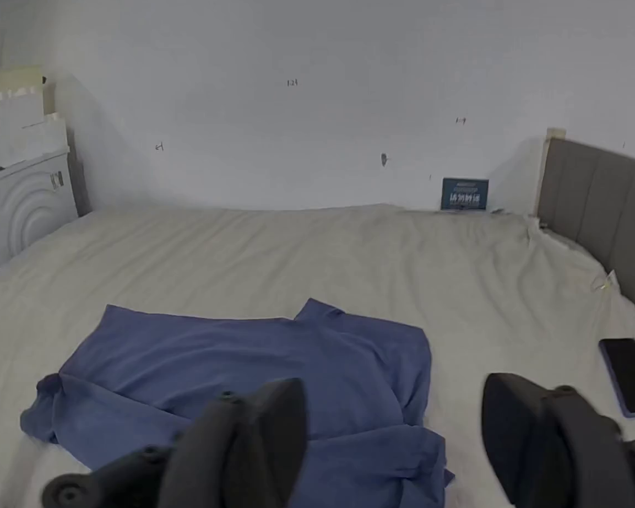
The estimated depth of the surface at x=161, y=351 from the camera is 19.4 in.
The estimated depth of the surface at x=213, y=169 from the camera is 49.1 in.
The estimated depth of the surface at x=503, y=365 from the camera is 15.3 in.
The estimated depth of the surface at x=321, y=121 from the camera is 42.1 in.
